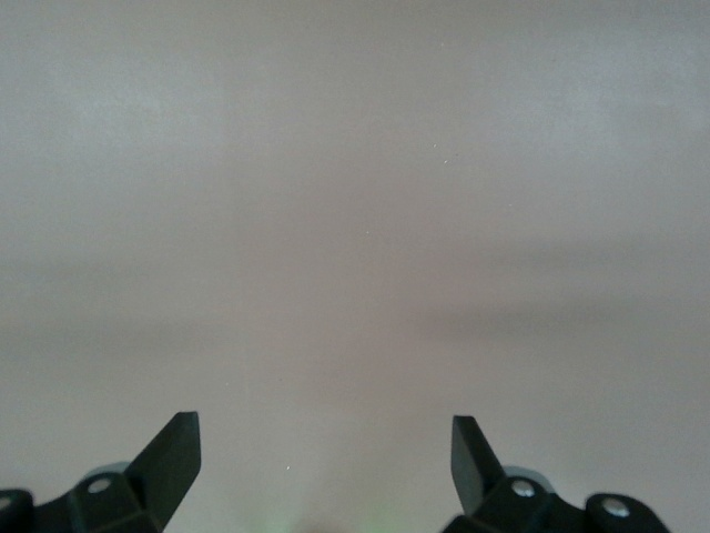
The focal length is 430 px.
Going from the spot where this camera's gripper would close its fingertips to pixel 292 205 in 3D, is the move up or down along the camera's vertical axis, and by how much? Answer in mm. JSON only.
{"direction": "up", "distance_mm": 136}

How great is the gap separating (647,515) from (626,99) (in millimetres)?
545

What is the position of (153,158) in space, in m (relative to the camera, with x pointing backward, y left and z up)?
(-0.513, 0.246, 0.132)

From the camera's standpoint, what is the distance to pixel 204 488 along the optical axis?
2.054 feet

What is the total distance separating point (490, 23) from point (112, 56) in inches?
17.02

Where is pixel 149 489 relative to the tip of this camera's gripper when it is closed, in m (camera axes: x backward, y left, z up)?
(0.050, 0.045, 0.000)

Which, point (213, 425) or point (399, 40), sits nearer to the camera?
point (399, 40)

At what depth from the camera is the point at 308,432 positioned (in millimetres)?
605

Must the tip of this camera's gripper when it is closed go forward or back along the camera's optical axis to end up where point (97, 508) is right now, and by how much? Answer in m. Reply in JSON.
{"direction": "back", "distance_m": 0.067}

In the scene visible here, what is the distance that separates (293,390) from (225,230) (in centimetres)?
23.4

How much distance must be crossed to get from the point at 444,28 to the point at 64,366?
64.7 cm

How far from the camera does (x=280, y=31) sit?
0.48 m

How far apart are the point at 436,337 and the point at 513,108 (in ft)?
0.98

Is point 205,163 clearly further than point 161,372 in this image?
No

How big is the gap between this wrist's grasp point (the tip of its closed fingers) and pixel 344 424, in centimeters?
46.7

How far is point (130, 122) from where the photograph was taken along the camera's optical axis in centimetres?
50.3

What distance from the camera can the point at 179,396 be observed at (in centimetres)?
59.0

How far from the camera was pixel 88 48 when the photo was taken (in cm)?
48.3

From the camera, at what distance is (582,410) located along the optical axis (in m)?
0.60

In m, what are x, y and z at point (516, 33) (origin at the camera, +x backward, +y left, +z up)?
(-0.485, -0.181, 0.267)

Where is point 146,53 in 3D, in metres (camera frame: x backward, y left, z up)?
(-0.486, 0.241, 0.245)

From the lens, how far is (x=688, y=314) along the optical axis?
0.57 meters

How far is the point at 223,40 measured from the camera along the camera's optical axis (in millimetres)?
483

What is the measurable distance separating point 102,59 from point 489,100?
44.9cm

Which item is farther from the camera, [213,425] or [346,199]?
[213,425]
